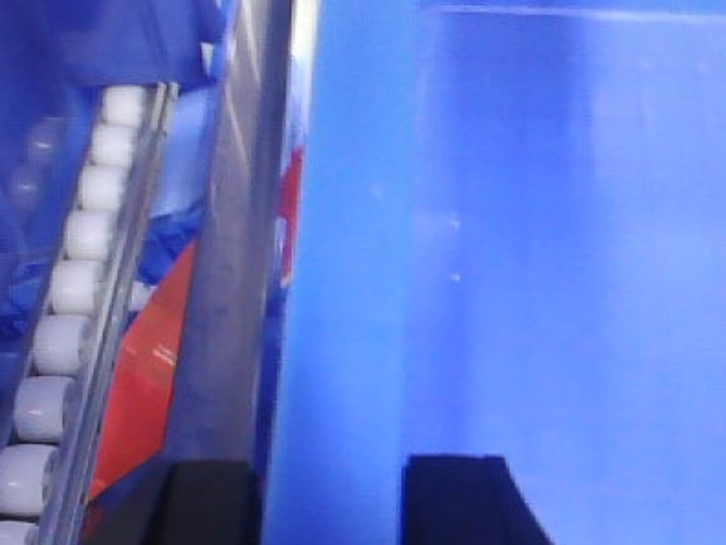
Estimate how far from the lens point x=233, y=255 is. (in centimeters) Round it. roughly 40 centimeters
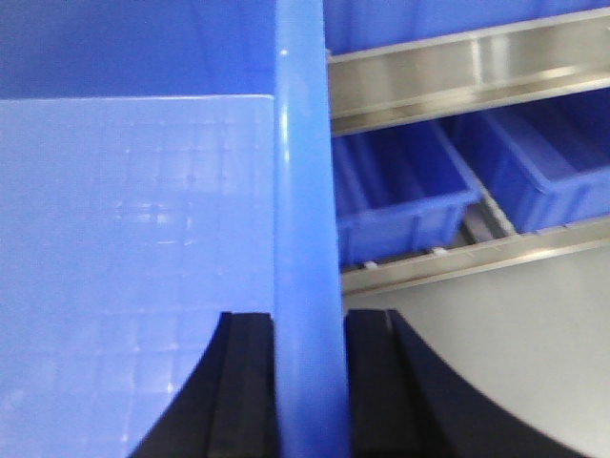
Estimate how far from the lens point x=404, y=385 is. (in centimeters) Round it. roughly 9 centimeters
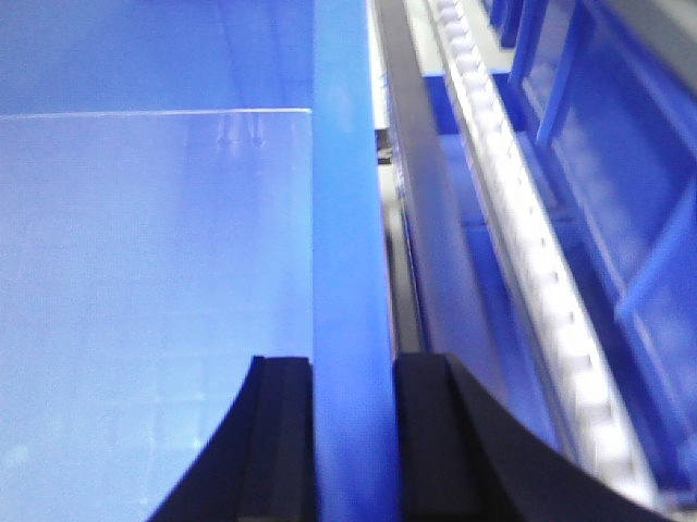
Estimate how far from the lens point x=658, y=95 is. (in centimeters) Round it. roughly 29 centimeters
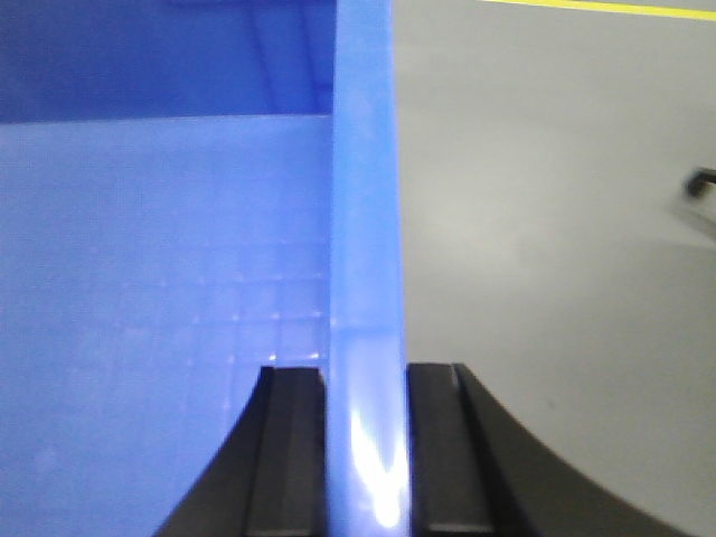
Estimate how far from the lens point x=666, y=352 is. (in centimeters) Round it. roughly 131 centimeters
